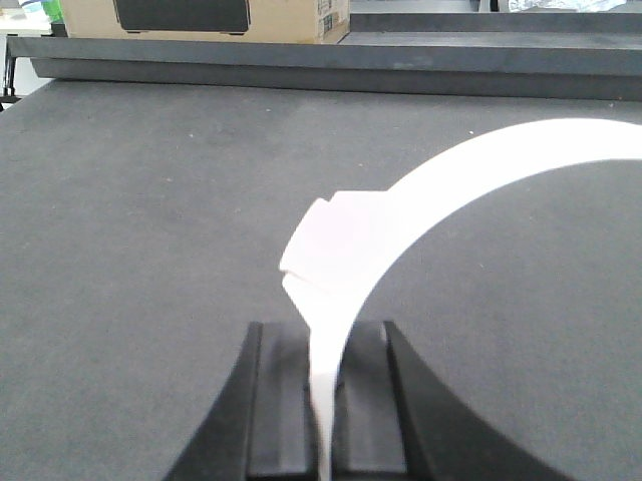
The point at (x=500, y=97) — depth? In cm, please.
75.7 centimetres, roughly.
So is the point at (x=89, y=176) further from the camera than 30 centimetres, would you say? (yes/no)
Yes.
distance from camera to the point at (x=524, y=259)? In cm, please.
48.9 centimetres, roughly.
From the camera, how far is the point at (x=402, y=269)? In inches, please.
It's roughly 19.3 inches from the lens.
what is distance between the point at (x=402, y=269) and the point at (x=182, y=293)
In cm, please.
The distance is about 21.8 centimetres.
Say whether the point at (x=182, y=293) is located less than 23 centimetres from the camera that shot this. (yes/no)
No.
